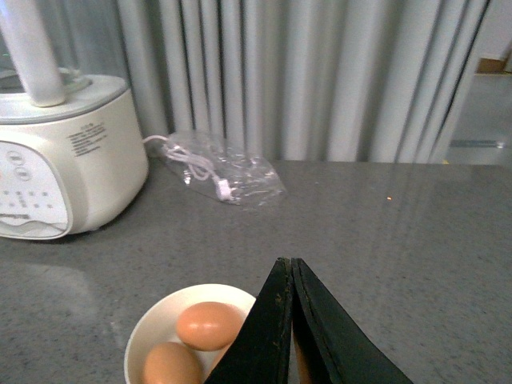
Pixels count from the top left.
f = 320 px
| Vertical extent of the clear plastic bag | 5.6 centimeters |
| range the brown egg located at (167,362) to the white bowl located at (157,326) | 4.1 centimeters |
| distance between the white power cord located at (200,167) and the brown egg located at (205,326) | 31.7 centimeters |
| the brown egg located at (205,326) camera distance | 26.6 centimeters |
